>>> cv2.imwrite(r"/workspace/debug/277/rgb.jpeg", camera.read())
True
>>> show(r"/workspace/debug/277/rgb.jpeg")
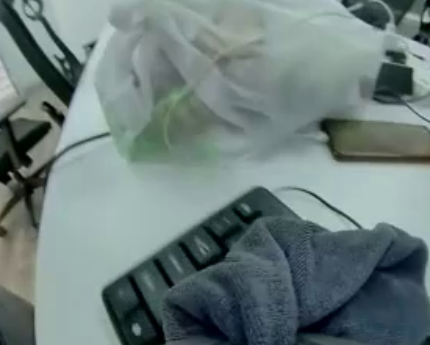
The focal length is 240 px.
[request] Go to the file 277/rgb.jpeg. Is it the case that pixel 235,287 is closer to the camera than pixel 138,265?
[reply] yes
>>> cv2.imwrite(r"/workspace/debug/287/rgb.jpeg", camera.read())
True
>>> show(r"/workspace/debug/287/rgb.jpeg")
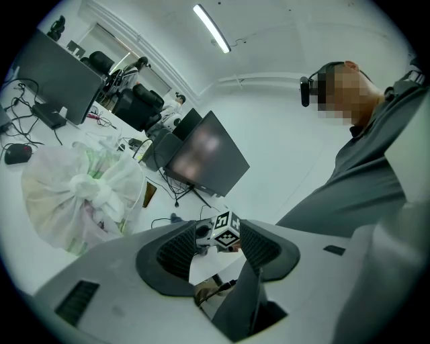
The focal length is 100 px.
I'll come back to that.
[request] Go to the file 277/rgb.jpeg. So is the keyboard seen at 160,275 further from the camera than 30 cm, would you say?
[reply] no
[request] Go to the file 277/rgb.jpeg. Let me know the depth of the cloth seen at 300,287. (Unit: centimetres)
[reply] 9 cm
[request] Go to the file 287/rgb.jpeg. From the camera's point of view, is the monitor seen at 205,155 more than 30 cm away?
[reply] yes
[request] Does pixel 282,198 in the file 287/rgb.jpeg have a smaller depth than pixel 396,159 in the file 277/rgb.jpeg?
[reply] no
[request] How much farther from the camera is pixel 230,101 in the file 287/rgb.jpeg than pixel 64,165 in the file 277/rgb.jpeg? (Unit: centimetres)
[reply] 201 cm
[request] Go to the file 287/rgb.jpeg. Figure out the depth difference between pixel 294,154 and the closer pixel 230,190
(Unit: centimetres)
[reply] 19 cm
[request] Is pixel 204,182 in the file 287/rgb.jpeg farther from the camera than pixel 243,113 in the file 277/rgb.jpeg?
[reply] yes
